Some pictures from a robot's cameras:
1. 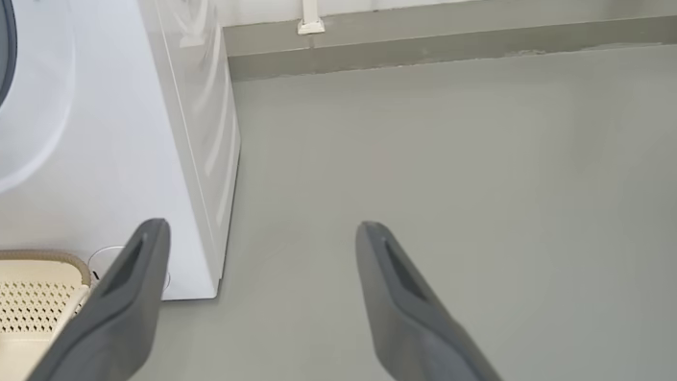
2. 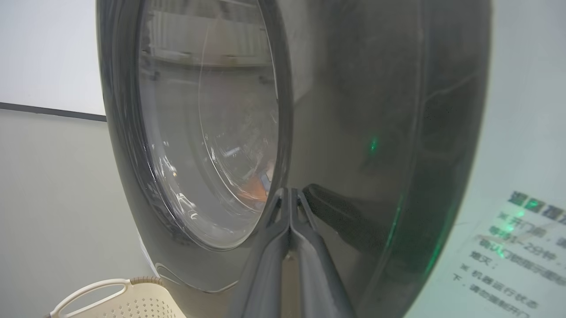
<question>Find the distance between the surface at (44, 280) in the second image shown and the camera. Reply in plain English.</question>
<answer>Looks like 17.3 in.</answer>
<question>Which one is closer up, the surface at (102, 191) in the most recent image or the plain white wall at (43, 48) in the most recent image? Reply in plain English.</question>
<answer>The surface at (102, 191) in the most recent image is in front.</answer>
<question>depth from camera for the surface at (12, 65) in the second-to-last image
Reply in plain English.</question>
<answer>It's 15.9 in away.</answer>
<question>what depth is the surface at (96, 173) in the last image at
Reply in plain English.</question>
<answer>It's roughly 31.6 in from the lens.</answer>
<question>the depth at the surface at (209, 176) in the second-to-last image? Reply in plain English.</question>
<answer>It's 23.4 in away.</answer>
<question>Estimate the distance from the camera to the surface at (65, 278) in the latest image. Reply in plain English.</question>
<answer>About 17.9 in.</answer>
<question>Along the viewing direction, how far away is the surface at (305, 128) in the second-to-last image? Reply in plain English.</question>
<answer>Maybe 38.4 in.</answer>
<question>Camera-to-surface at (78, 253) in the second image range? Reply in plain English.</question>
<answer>Estimated at 20.3 in.</answer>
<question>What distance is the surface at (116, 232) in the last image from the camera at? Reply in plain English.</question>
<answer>Close to 23.6 in.</answer>
